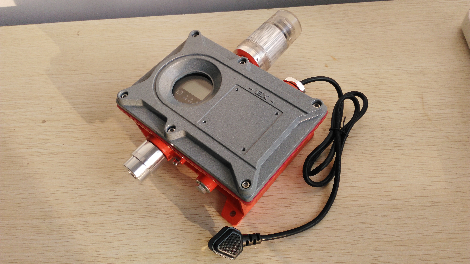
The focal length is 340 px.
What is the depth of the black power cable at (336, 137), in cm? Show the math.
Edges: (333, 79), (229, 259)
Real size ≈ 29.7 cm
Size in pixels = sqrt((333 - 229)^2 + (259 - 79)^2) = 208 px
Distance = focal length * real size / size in pixels = 340 * 29.7 / 208 = 48.5 cm
